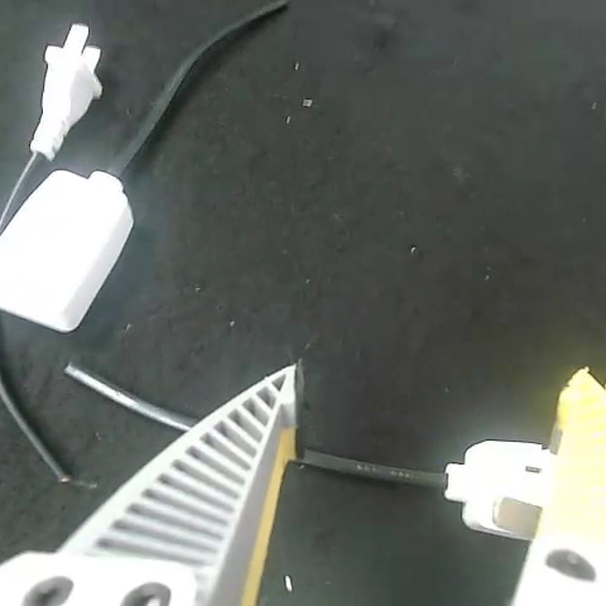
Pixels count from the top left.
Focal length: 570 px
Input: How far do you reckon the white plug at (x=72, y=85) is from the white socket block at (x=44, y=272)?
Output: About 0.077m
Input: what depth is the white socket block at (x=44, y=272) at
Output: About 0.179m
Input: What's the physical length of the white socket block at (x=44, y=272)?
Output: About 0.054m
